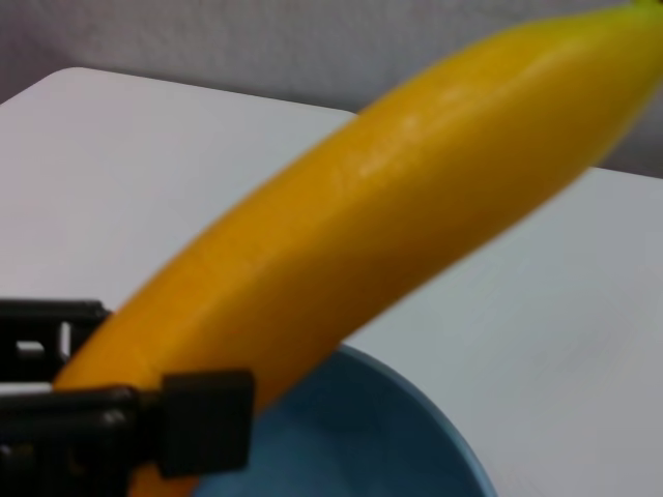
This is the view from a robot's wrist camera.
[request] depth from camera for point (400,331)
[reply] Maybe 39.1 cm.
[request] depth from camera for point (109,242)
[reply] Maybe 48.3 cm.
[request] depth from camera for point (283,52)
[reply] Maybe 59.2 cm.
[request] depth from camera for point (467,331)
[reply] Maybe 38.5 cm.
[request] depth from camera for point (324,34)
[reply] Maybe 55.6 cm.
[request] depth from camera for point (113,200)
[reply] Maybe 52.8 cm.
